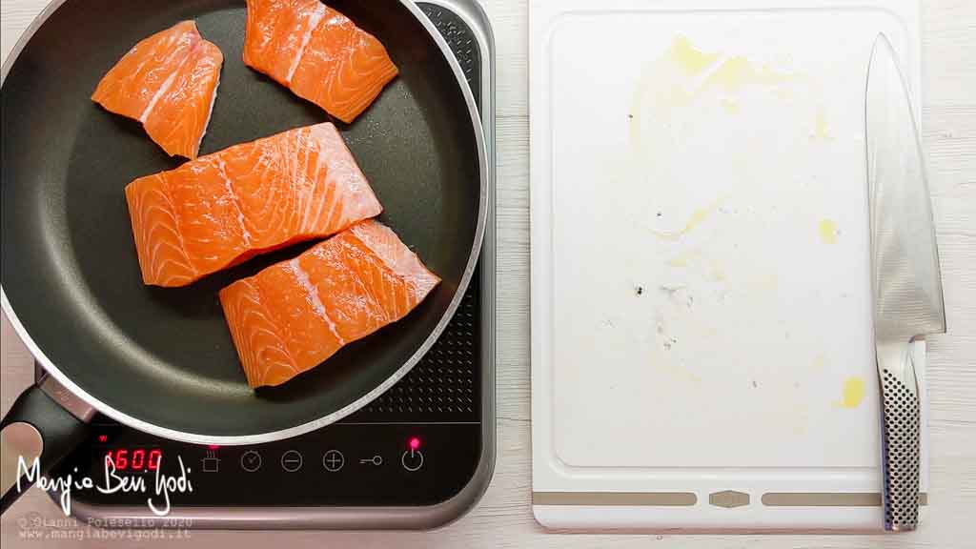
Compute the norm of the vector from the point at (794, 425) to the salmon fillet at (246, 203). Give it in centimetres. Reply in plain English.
In the real scene, the point at (794, 425) and the salmon fillet at (246, 203) are separated by 39.2 cm, point to point.
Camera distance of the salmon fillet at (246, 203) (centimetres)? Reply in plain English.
The salmon fillet at (246, 203) has a depth from the camera of 60.4 cm.
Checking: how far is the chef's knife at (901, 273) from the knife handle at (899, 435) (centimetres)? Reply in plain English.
The distance separating the chef's knife at (901, 273) and the knife handle at (899, 435) is roughly 10.7 cm.
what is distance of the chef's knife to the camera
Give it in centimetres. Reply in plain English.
The chef's knife lies at roughly 63.3 cm from the camera.
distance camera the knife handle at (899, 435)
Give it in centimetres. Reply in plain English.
By my estimate, the knife handle at (899, 435) is 62.6 cm from the camera.
